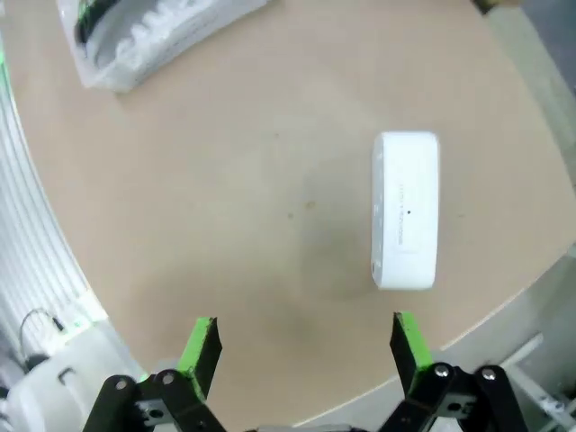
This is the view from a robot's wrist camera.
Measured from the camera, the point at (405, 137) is 253 millimetres away.
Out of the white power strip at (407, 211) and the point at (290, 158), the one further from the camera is the point at (290, 158).
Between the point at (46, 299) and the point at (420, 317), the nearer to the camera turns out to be the point at (420, 317).
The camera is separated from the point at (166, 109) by 327 millimetres.
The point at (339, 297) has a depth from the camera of 333 millimetres.
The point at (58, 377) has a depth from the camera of 330 millimetres.
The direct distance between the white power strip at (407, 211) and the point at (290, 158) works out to 130 millimetres.
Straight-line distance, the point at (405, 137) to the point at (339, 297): 175 millimetres.
